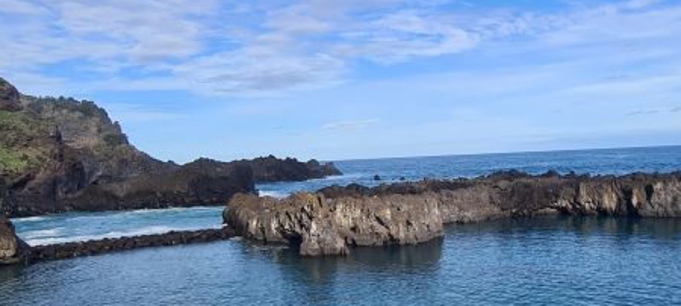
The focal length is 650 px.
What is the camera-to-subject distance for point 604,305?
3111 cm

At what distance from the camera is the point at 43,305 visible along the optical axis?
42683 mm

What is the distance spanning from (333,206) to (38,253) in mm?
26677

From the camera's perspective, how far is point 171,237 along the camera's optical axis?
70179 millimetres

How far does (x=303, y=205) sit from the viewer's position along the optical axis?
60489mm

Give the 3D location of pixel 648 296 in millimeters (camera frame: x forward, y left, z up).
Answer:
(32120, -16349, -7607)

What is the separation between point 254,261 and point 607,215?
134ft

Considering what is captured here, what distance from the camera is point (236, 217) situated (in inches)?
2873

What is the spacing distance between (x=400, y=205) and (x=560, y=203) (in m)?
26.4

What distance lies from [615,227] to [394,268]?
2698 centimetres

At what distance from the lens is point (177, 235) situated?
70.5 meters

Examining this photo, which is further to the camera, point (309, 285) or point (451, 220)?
point (451, 220)

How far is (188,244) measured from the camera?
68.0 m

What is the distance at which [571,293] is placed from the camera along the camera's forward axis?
34.6 metres

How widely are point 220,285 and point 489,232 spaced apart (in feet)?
98.8

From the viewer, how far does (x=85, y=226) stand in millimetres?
84581

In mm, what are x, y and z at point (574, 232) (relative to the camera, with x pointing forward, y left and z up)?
(59951, -22697, -7703)

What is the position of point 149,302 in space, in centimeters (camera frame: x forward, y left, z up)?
(4154, 1116, -905)

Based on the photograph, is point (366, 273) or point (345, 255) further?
point (345, 255)

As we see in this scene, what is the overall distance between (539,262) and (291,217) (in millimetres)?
24973

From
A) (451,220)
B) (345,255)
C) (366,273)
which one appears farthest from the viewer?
(451,220)

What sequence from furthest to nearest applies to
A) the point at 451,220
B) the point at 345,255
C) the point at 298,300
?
1. the point at 451,220
2. the point at 345,255
3. the point at 298,300
